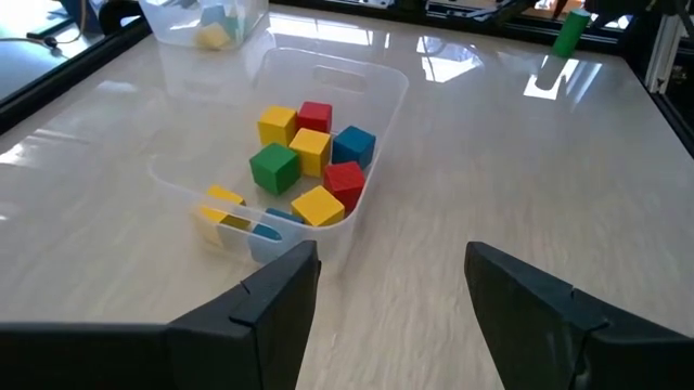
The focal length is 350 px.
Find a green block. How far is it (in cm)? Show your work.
Pixel: (275, 169)
Edge pixels: (256, 184), (294, 153)
Span in pixels = √((294 - 256)² + (184 - 153)²) = 49 px
Actual span ≈ 4.3 cm
Depth = focal length · actual span / span in pixels = 350 · 4.3 / 49 = 30.7 cm
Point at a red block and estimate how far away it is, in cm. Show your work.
Pixel: (343, 177)
Edge pixels: (331, 164), (359, 196)
Span in pixels = √((359 - 331)² + (196 - 164)²) = 43 px
Actual span ≈ 3.5 cm
Depth = focal length · actual span / span in pixels = 350 · 3.5 / 43 = 28.5 cm
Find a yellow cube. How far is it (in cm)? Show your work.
Pixel: (309, 144)
Edge pixels: (304, 174), (314, 131)
Span in pixels = √((314 - 304)² + (174 - 131)²) = 44 px
Actual span ≈ 4.0 cm
Depth = focal length · actual span / span in pixels = 350 · 4.0 / 44 = 31.8 cm
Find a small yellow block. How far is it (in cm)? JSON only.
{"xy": [317, 206], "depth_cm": 26.2}
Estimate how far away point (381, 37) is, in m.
0.546
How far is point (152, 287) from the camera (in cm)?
24.9
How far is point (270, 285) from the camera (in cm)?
7.6
